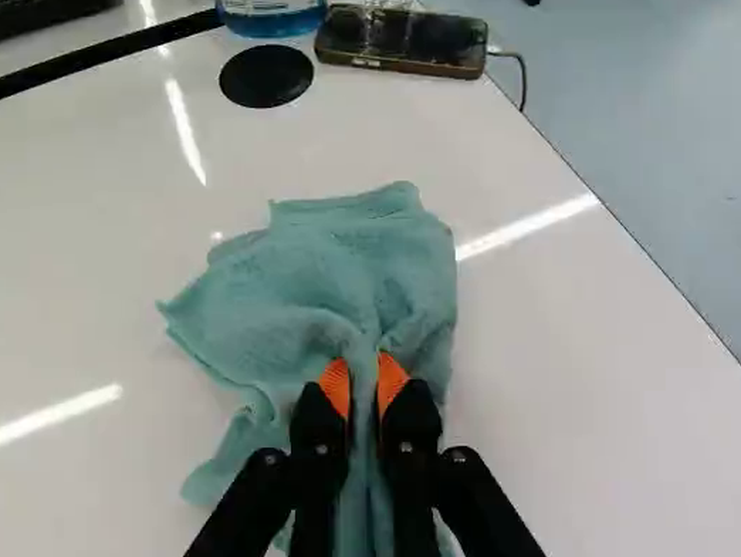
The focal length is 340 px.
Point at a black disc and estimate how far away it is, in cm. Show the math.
Location: (267, 76)
Edge pixels: (220, 76), (313, 76)
Apparent size = 313 - 220 = 93 px
True size: about 8.9 cm
Distance = focal length * true size / apparent size = 340 * 8.9 / 93 = 32.5 cm
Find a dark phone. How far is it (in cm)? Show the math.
Location: (437, 44)
Edge pixels: (318, 31), (484, 50)
Apparent size = sqrt((484 - 318)^2 + (50 - 31)^2) = 167 px
True size: about 16.1 cm
Distance = focal length * true size / apparent size = 340 * 16.1 / 167 = 32.8 cm
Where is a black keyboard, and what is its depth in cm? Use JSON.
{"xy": [22, 7], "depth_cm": 33.0}
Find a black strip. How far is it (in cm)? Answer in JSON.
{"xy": [163, 33], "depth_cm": 35.1}
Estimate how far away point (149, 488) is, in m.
0.192
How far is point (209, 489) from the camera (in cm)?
18.2
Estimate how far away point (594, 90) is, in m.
1.443
